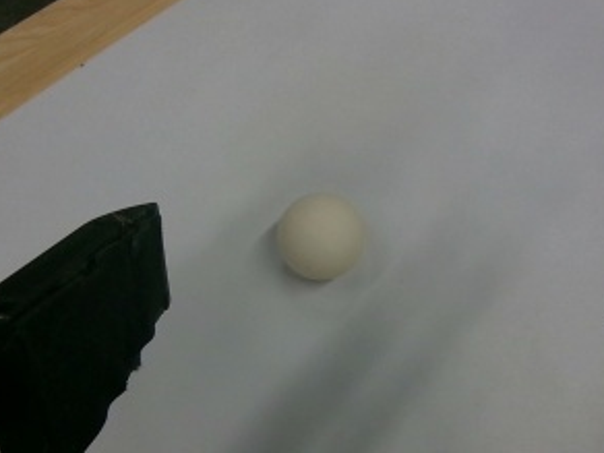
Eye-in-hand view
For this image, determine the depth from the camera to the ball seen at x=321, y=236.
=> ~7.6 in.
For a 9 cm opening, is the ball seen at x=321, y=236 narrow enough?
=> Yes.
